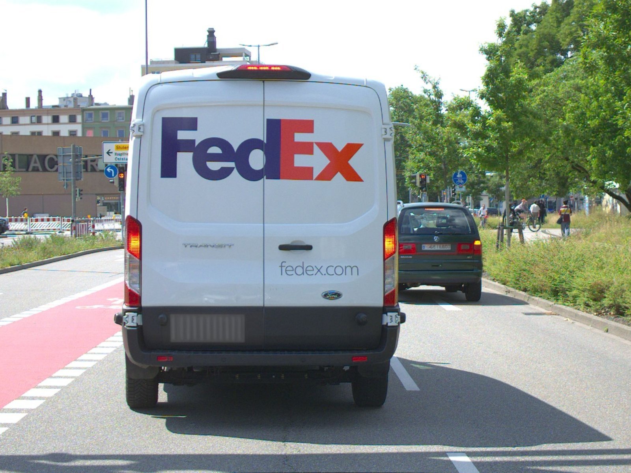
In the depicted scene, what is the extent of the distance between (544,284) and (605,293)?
3717mm

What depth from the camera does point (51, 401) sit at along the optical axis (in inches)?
426

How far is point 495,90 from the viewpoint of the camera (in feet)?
103

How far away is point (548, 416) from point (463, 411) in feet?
2.19

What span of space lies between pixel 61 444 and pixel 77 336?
7.79m

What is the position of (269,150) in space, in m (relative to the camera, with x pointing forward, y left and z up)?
(9.24, 0.32, 0.59)

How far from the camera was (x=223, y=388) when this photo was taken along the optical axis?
10196mm

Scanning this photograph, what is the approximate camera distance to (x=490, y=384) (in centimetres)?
1209

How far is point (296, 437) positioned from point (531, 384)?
352cm

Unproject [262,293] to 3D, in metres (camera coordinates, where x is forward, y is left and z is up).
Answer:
(9.21, 0.36, -0.39)

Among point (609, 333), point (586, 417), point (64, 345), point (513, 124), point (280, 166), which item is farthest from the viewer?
point (513, 124)

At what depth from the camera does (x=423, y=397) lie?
11240 millimetres

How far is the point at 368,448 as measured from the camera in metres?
8.72

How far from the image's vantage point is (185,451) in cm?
859

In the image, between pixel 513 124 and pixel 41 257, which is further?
pixel 41 257

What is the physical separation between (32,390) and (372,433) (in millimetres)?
3538

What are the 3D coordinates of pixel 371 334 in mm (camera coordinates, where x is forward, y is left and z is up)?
(9249, -383, -666)

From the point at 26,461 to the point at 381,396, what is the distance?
9.44 ft

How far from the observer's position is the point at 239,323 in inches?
360

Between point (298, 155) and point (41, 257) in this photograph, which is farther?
point (41, 257)

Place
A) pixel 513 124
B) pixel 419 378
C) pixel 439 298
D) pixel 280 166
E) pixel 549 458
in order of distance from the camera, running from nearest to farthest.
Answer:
1. pixel 549 458
2. pixel 280 166
3. pixel 419 378
4. pixel 439 298
5. pixel 513 124

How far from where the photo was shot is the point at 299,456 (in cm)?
854

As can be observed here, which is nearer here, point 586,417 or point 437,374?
point 586,417
